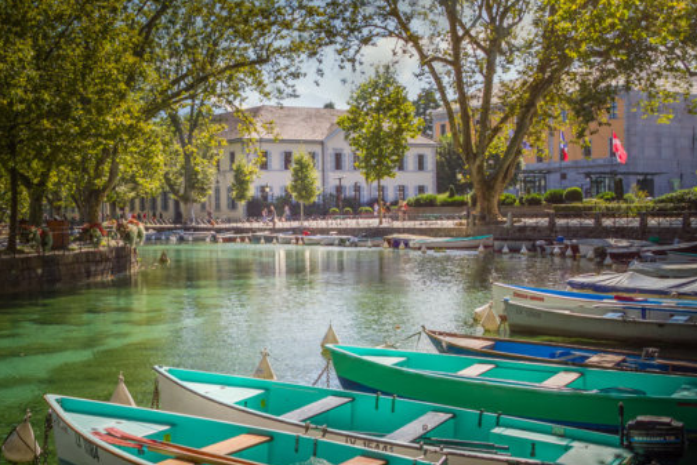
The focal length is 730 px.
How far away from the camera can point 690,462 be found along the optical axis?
8629mm

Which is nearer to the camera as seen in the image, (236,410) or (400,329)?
(236,410)

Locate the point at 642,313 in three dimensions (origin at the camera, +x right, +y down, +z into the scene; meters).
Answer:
(5.93, 1.65, 15.45)

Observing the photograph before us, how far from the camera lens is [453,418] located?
296 inches

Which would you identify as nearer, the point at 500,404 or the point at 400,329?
the point at 500,404

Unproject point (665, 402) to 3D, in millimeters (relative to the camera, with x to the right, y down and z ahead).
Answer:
(3512, 1892, 8504)

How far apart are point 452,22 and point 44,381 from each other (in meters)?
27.0

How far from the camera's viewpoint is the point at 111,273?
98.6 ft

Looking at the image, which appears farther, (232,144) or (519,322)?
(232,144)

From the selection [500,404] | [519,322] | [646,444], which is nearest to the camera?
[646,444]

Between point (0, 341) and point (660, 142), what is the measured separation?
56463 millimetres

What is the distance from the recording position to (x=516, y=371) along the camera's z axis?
9961 mm

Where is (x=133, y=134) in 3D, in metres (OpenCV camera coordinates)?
(-8.41, -3.83, 27.59)

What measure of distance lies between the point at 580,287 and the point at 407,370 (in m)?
12.1

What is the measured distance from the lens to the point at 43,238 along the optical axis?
26308mm

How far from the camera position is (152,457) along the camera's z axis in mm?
6685

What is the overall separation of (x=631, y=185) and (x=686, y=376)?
5609cm

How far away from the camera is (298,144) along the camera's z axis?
74633mm

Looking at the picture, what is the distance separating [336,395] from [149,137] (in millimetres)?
26387

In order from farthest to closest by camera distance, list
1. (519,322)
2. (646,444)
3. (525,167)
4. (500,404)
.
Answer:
1. (525,167)
2. (519,322)
3. (500,404)
4. (646,444)

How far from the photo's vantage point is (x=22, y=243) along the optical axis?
2982 centimetres

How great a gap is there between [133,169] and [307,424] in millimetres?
32053

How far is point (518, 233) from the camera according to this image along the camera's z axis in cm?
4006
